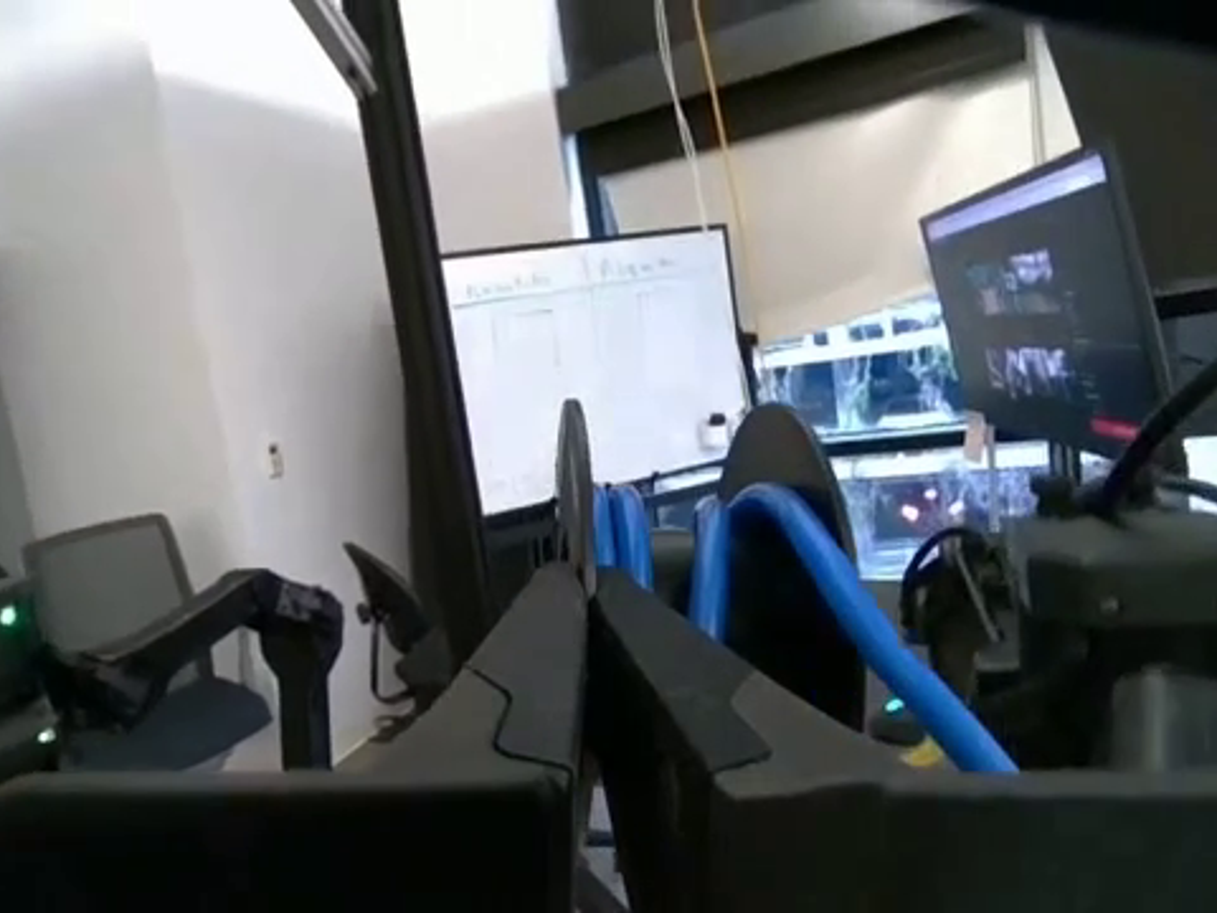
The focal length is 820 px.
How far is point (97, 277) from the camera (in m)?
2.896
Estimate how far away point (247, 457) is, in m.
2.862
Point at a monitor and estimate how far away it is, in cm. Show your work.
Position in the image: (1030, 244)
Edges: (1015, 177), (1083, 450)
Span in pixels = √((1083 − 1015)² + (450 − 177)²) = 281 px
True span ≈ 32.4 cm
Distance = focal length × true span / span in pixels = 820 × 32.4 / 281 = 94.5 cm
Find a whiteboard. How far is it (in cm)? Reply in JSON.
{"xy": [597, 318], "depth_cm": 307.4}
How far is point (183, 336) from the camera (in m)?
2.765
